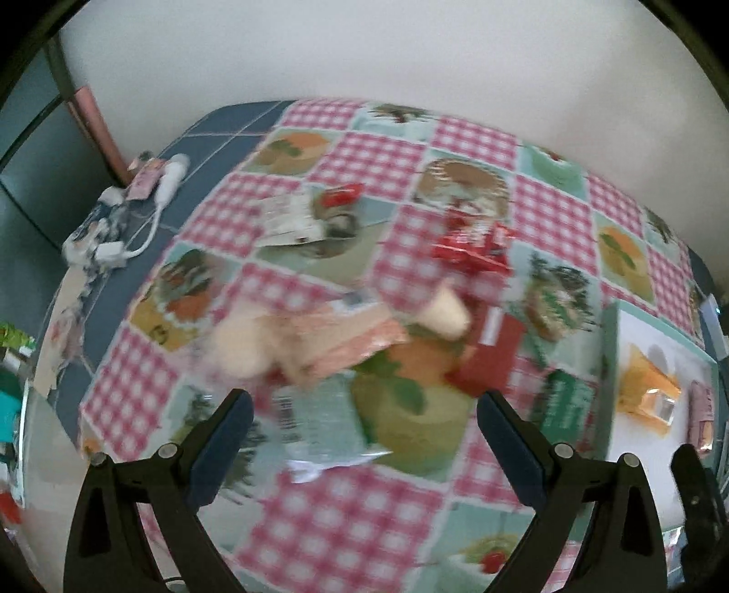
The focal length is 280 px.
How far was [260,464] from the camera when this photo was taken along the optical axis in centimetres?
18.3

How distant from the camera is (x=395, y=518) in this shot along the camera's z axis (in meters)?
0.16

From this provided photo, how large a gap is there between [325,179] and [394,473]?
317 millimetres

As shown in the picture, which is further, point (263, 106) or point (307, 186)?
point (263, 106)

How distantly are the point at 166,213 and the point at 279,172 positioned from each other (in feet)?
0.60

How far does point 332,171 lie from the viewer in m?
0.32

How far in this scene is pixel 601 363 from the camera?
0.20m

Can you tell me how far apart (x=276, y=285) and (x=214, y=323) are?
70 millimetres

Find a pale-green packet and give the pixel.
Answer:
(325, 425)

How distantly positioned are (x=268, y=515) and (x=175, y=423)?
0.12m

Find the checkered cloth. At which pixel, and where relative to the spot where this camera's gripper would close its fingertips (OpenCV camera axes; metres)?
(364,515), offset (0.001, 0.111, 0.034)

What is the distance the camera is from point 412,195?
11.47 inches

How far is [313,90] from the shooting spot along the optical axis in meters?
0.42

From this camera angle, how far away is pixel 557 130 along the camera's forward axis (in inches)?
11.74

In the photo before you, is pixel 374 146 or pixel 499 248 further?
pixel 374 146

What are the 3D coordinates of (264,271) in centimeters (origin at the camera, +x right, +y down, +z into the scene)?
(-9.6, -4.1, 25.8)

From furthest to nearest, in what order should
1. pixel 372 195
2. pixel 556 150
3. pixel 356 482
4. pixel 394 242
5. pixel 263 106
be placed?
pixel 263 106 > pixel 556 150 > pixel 372 195 > pixel 394 242 > pixel 356 482

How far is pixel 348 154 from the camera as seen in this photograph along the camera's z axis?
331mm

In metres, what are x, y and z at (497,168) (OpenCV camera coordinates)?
(0.179, -0.193, 0.305)
